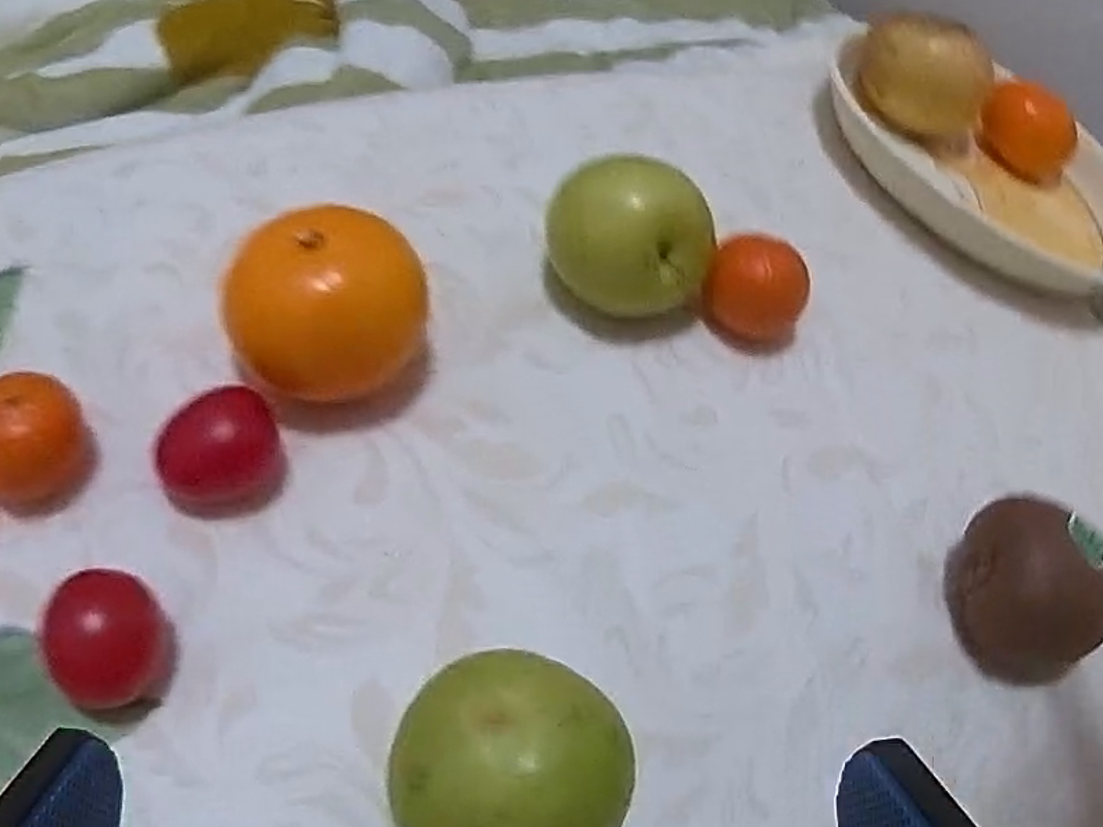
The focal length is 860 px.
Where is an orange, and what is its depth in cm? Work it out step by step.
Pixel: (323, 294)
Endpoints: (222, 303), (428, 303)
Size in the image = 428 - 222 = 206 px
Actual size ≈ 5.6 cm
Depth = focal length * actual size / size in the image = 860 * 5.6 / 206 = 23.4 cm
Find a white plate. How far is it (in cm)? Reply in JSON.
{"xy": [933, 193], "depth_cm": 30.7}
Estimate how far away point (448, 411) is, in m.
0.252
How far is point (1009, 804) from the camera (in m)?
0.204
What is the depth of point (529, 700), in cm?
16.3
